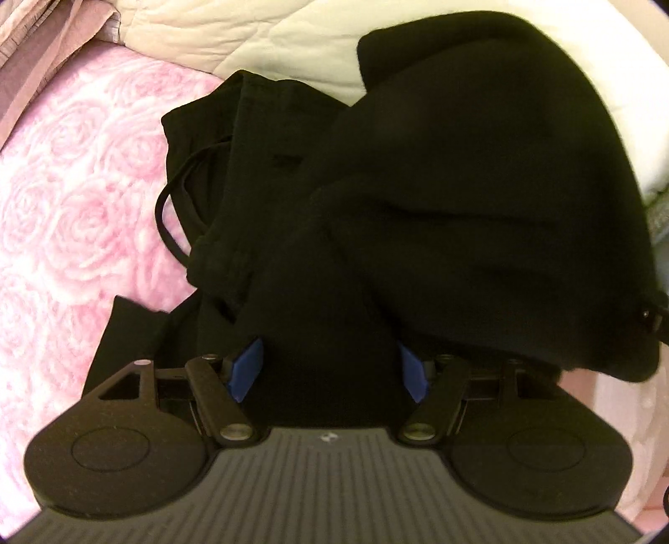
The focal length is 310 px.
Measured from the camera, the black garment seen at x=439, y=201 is 193 millimeters away.
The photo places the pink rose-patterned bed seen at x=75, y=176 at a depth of 258 millimeters.
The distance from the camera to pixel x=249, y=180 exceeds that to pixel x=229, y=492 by 182 millimeters.
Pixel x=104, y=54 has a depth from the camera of 315 millimeters.
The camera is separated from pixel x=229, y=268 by 201 millimeters.
